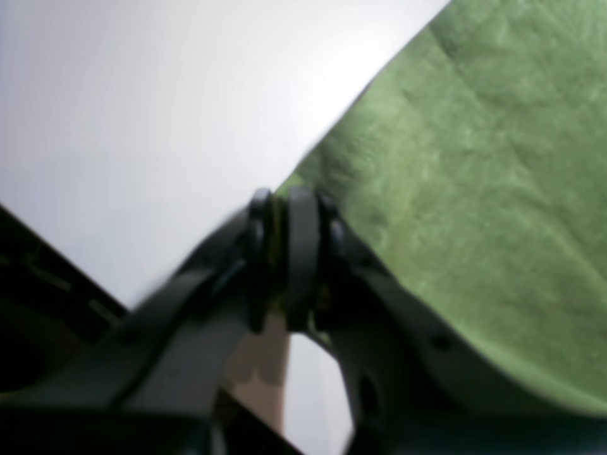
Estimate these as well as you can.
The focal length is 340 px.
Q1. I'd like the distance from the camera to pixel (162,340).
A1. About 0.060 meters

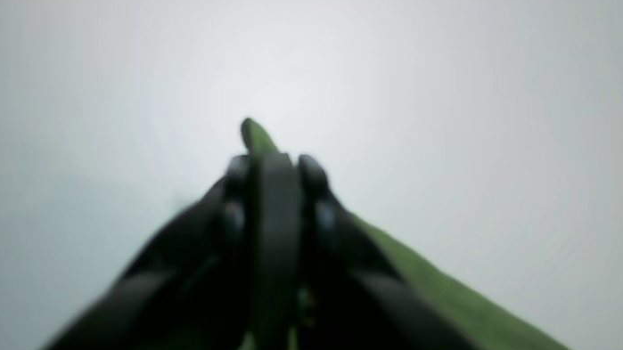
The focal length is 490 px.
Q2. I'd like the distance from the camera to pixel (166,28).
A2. About 0.174 meters

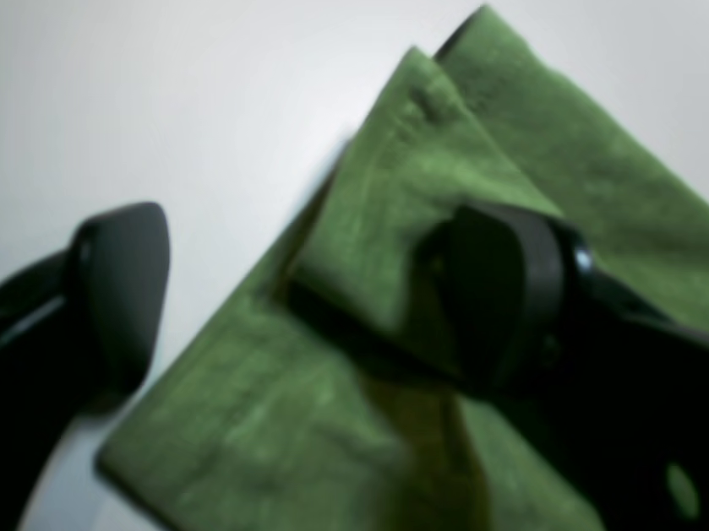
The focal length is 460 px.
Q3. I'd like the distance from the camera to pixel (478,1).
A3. About 0.159 meters

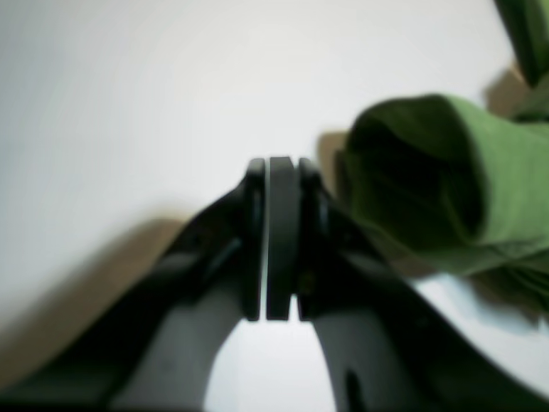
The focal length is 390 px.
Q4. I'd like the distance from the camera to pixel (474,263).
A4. About 0.143 meters

